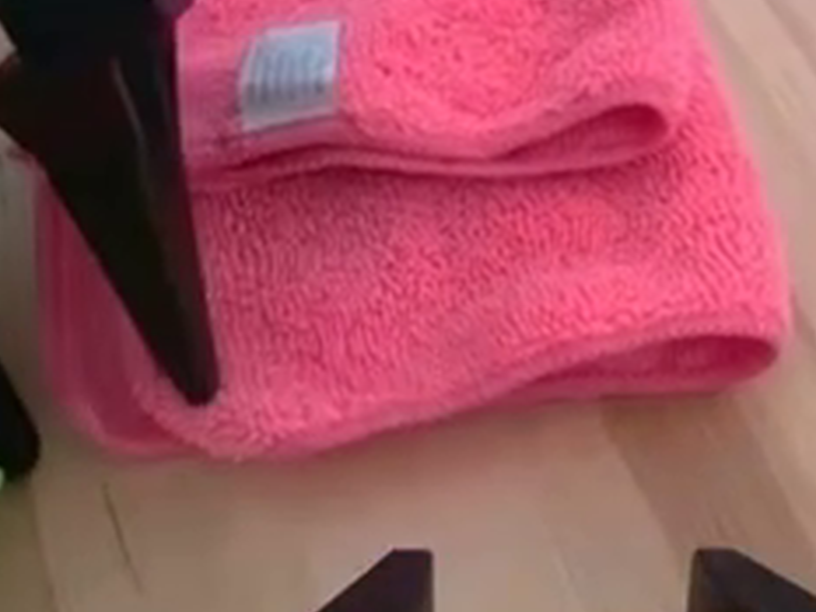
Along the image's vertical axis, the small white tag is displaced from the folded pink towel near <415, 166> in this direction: up.
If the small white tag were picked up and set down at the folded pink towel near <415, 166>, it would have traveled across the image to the right.
